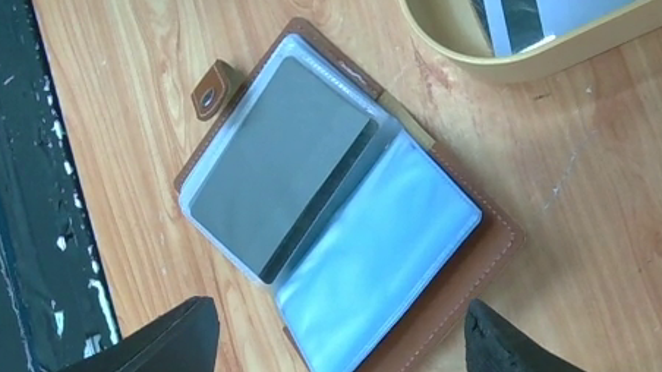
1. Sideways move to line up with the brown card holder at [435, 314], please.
right: 3.3 cm
